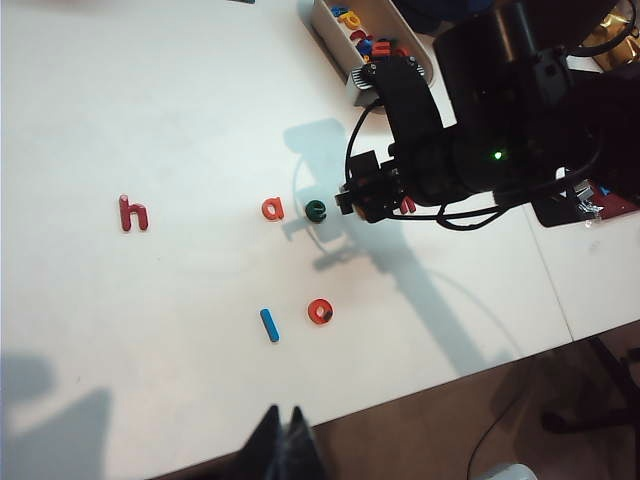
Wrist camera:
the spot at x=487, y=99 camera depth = 28.9 cm.
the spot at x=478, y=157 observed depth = 30.9 cm.
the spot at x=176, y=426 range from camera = 36.0 cm.
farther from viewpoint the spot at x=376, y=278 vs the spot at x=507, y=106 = The spot at x=376, y=278.
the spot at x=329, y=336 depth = 44.5 cm.
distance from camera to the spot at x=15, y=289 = 34.4 cm.
